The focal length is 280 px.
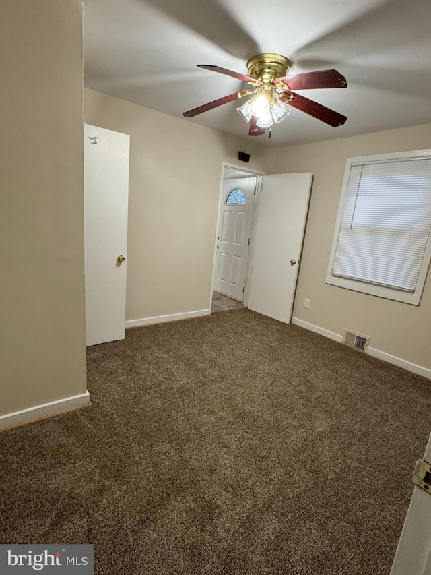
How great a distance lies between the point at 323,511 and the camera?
1.40 meters

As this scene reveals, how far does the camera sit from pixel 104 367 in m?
2.51

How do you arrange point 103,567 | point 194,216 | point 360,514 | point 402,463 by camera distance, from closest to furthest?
point 103,567, point 360,514, point 402,463, point 194,216

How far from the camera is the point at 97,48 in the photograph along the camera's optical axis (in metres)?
1.94

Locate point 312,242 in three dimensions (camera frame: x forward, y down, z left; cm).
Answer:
(375, -60, -128)

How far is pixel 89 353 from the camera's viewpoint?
8.98 ft

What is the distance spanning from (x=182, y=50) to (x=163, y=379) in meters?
2.41

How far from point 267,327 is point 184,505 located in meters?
2.62

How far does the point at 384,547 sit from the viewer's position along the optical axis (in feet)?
4.14

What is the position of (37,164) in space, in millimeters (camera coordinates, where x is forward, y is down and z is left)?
(1554, -671, 975)

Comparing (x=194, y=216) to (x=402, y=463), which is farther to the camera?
(x=194, y=216)

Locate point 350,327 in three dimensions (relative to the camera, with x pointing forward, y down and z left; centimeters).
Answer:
(339, 47, -161)

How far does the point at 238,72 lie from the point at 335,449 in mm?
2739

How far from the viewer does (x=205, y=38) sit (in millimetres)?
1728

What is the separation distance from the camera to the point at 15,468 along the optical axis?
147 centimetres

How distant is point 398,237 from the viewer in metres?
2.96

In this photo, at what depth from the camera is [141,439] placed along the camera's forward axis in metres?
1.75

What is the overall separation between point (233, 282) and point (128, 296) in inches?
86.8

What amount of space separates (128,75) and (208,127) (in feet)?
4.47

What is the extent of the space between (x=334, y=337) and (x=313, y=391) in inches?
52.0

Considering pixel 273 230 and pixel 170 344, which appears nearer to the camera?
pixel 170 344

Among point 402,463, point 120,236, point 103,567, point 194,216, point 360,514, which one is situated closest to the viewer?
point 103,567

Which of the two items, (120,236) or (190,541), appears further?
(120,236)
